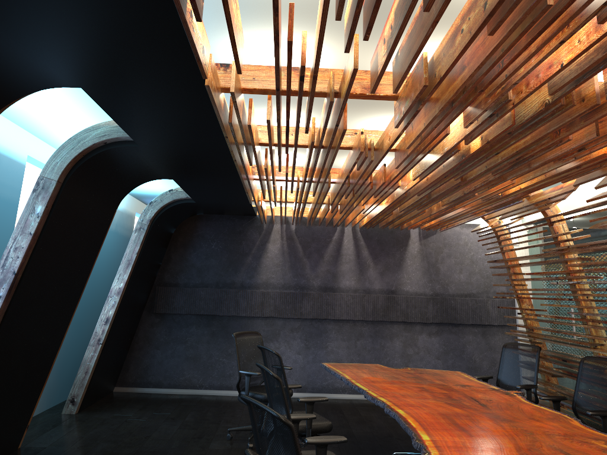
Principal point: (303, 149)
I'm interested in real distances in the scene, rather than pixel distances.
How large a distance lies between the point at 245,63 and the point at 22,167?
3781mm

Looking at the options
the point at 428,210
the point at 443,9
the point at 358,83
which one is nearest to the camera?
the point at 443,9

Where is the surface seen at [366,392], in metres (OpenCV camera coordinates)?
(0.62, 2.40, 5.14)

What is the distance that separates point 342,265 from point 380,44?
7200 millimetres

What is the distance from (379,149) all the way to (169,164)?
234cm

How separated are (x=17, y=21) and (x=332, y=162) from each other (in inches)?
111

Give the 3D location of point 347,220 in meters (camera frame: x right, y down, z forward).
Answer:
(0.77, 1.25, 9.24)

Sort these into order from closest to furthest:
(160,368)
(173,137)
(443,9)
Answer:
(443,9)
(173,137)
(160,368)

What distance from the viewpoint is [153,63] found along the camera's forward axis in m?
3.08

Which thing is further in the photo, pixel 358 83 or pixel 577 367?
pixel 577 367

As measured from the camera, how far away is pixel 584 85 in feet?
10.8

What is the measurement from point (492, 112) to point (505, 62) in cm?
74

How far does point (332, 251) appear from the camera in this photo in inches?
375

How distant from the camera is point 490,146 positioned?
4.10 m

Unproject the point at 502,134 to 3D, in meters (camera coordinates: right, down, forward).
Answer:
(1.47, -0.11, 3.83)

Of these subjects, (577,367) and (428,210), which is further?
(428,210)

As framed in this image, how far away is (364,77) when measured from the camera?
3.61 metres

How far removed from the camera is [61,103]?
544 cm

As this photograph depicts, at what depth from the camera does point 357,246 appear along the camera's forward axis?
9.57m

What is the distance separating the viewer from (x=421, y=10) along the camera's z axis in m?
2.48

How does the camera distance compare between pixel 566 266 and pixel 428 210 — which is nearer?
pixel 566 266

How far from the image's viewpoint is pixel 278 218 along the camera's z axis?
965 cm

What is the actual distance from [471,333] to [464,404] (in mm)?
4850
